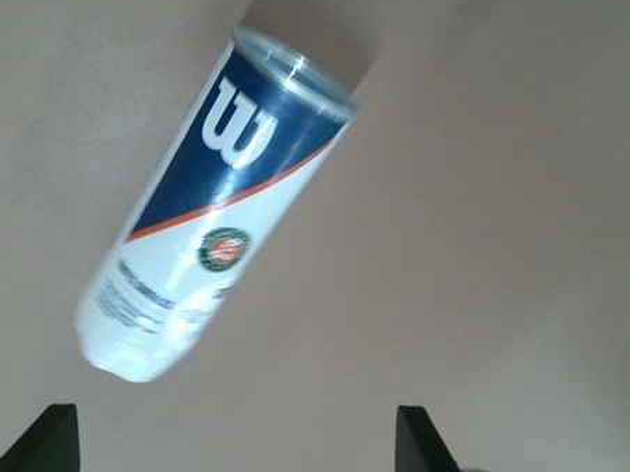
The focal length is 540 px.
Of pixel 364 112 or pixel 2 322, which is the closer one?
pixel 364 112

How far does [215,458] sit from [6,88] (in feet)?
1.093

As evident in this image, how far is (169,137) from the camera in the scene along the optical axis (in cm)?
31.7

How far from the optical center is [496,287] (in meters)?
0.394

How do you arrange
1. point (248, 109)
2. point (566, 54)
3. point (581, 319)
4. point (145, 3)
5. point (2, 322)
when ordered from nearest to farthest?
point (248, 109) < point (145, 3) < point (566, 54) < point (2, 322) < point (581, 319)

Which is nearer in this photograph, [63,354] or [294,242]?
[294,242]

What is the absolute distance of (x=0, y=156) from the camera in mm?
311

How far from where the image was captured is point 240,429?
0.442 metres

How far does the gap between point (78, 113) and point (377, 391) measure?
0.984ft

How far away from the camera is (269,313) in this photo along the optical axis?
1.269 feet

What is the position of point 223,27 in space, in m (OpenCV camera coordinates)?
(-0.050, -0.114, 0.290)

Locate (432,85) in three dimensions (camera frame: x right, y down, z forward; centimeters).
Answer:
(6.8, -8.7, 31.8)

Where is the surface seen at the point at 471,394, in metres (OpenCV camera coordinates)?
(0.125, 0.128, 0.445)

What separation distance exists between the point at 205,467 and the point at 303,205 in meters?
0.262

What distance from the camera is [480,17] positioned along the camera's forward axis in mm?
302

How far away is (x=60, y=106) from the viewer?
11.85 inches

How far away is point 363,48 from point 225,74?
98 millimetres

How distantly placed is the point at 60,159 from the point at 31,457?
23.9 centimetres

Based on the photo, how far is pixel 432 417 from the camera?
1.491ft

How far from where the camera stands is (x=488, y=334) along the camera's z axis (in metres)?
0.416

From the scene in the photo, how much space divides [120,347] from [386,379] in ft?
0.705

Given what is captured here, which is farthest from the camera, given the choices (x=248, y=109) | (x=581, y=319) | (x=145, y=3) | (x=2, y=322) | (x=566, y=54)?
(x=581, y=319)

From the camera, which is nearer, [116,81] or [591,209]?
[116,81]
